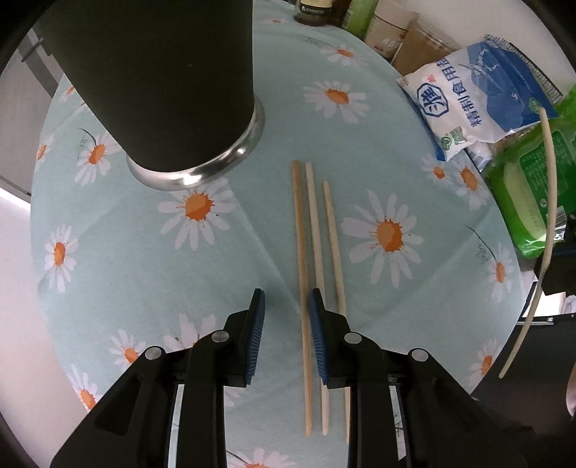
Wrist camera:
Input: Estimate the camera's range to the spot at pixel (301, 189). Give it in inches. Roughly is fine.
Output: Roughly 6 inches.
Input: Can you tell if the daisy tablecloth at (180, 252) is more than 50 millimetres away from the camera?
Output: Yes.
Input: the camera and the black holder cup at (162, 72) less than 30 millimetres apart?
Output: No.
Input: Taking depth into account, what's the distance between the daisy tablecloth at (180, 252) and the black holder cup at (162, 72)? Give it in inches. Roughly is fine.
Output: Roughly 4 inches.
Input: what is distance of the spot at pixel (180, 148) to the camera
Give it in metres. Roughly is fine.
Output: Roughly 0.11 metres.
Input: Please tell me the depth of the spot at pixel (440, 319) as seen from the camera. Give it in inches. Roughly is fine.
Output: Roughly 5 inches.
